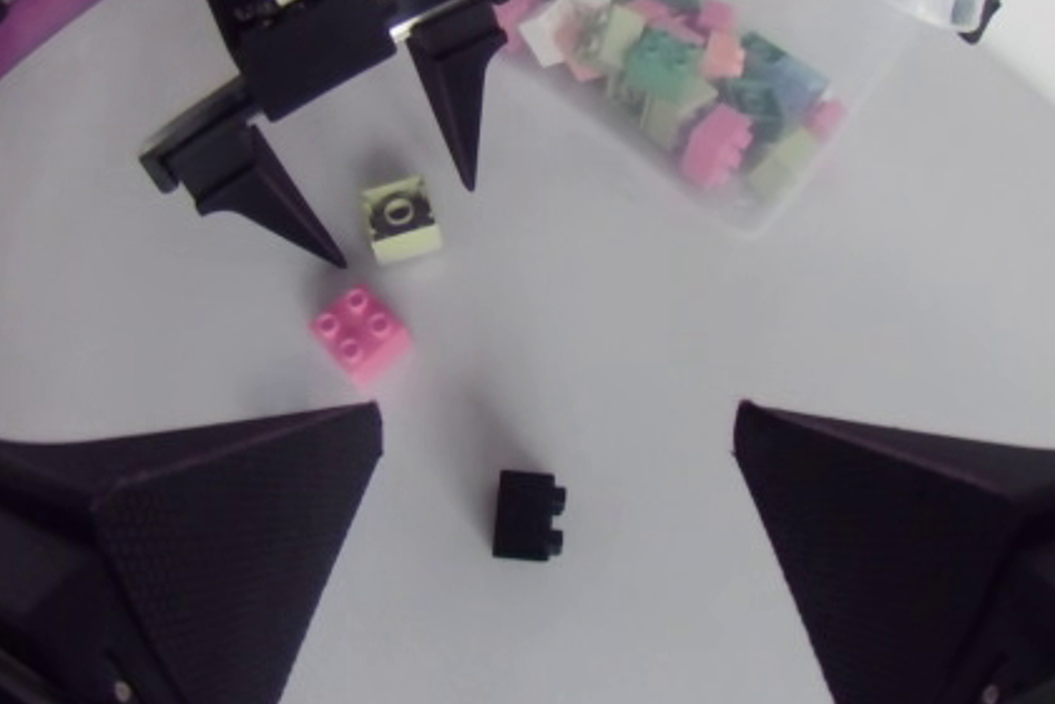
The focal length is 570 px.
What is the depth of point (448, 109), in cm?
22.8
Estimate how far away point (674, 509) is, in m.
0.215
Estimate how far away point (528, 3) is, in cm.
29.5
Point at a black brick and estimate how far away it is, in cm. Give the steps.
Position in the image: (528, 514)
Endpoints: (496, 514), (557, 518)
Apparent size = √((557 - 496)² + (518 - 514)²) = 61 px
True size ≈ 2.1 cm
Depth = focal length · true size / apparent size = 570 · 2.1 / 61 = 19.6 cm
